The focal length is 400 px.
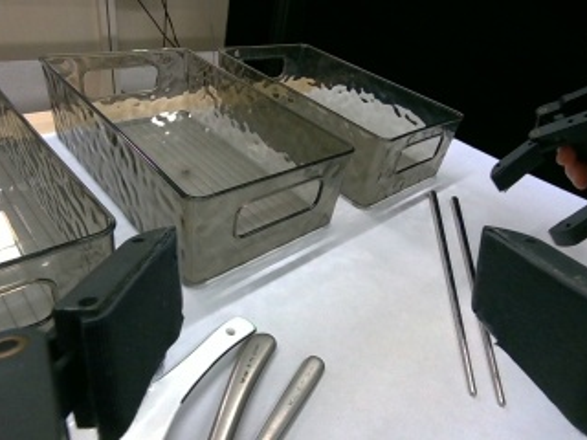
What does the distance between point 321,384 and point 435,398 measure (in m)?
0.07

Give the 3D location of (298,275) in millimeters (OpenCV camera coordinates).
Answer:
(3, 43, 304)

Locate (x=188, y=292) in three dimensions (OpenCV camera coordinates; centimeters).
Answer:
(-7.2, 5.0, 27.2)

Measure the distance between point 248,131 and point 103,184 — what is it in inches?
5.97

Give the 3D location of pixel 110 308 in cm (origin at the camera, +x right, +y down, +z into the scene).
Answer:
(-2.9, 1.4, 6.2)

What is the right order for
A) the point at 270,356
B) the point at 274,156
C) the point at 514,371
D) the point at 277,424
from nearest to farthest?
the point at 277,424 < the point at 270,356 < the point at 514,371 < the point at 274,156

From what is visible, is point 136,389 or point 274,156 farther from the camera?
point 274,156

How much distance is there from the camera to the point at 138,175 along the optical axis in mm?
271

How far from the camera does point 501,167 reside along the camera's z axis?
31.4 centimetres

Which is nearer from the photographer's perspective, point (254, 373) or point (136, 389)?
point (136, 389)

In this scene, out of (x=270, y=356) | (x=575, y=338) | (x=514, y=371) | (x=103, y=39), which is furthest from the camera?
(x=103, y=39)

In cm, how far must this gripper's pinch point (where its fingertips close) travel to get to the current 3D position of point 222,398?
14.4

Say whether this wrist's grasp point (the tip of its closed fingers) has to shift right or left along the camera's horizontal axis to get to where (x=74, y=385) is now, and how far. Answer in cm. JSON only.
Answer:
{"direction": "left", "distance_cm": 4.5}

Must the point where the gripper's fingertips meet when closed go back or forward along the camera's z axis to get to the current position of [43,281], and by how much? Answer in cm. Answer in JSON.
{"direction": "forward", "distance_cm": 7.2}

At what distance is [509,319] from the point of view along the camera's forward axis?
0.09 m

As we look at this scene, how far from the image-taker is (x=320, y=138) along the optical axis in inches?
13.55

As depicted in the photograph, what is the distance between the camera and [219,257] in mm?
274

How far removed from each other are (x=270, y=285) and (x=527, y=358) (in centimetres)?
22.0

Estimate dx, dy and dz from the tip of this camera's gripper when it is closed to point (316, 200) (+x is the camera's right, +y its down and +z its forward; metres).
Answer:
(0.008, -0.023, 0.210)

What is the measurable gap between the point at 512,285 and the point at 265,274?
22.7 centimetres

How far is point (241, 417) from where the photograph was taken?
21.1 cm

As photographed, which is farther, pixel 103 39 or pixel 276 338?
pixel 103 39

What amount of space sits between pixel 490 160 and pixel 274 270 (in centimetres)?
39.5

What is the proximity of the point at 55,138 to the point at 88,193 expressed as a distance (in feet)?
0.78

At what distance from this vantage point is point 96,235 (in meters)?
0.19

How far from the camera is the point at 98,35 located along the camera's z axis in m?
1.33

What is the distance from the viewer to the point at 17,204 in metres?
0.31
